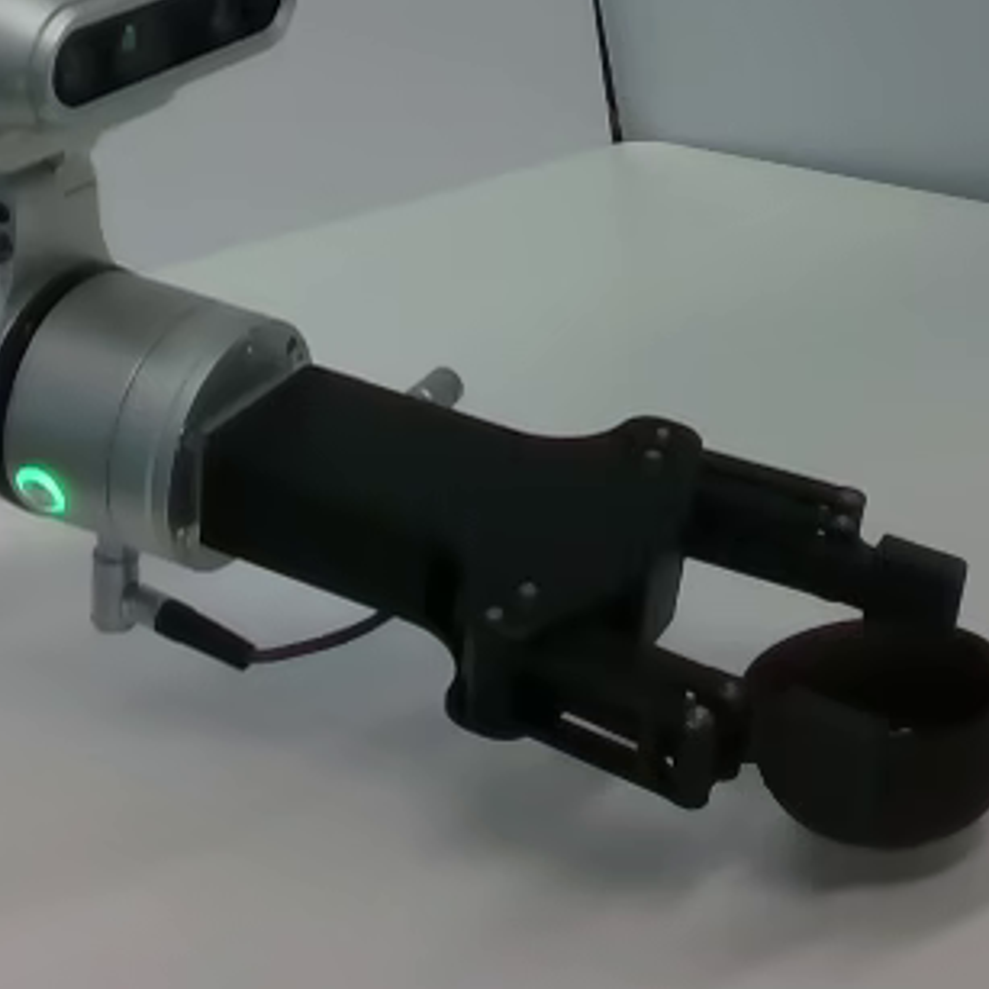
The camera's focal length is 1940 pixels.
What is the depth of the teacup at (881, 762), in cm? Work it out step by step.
Real span ≈ 4.4 cm
Edge pixels: (881, 623), (881, 848)
Apparent span = 848 − 623 = 225 px
Distance from the camera = focal length × real span ÷ apparent span = 1940 × 4.4 ÷ 225 = 37.9 cm
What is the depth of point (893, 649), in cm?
38.0
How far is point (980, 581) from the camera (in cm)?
48.3
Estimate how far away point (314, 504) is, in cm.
38.6
